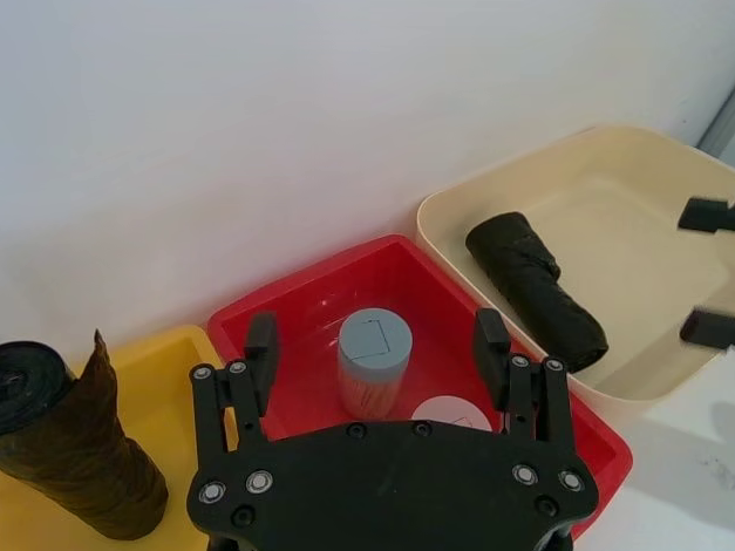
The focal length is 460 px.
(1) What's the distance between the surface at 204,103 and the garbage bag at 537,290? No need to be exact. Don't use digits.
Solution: Thirty centimetres.
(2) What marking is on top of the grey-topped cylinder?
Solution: Thin dark angular lines
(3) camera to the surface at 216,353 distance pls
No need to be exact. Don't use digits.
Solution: Thirty-two centimetres.
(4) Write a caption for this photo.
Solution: A black gripper reaches over a red bin, with a yellow bin and a cream bin on either side.
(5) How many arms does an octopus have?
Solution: An octopus has eight arms.
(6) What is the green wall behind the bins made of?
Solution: The wall is white, not green; its material isn't clear.
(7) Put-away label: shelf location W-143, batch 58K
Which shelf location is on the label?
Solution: The label gives shelf location W-143.
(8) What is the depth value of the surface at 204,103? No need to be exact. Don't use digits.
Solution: Twenty-six centimetres.
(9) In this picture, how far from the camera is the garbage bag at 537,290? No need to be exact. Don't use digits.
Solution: Forty-one centimetres.
